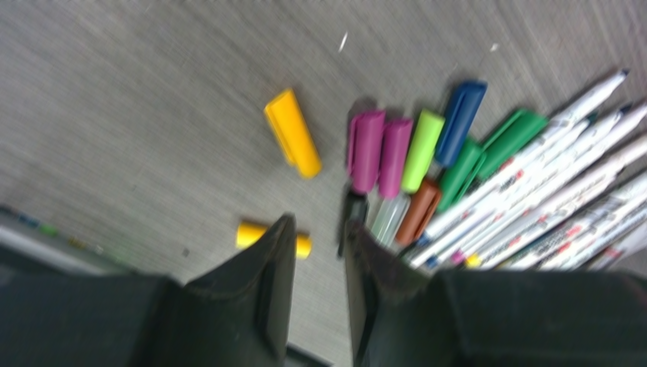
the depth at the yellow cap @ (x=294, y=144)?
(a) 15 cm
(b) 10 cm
(a) 15 cm

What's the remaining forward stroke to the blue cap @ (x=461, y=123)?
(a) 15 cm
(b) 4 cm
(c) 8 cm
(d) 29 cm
(b) 4 cm

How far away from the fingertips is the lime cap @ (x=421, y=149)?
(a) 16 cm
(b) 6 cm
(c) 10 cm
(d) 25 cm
(b) 6 cm

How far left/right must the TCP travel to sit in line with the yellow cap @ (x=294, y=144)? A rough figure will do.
1 cm left

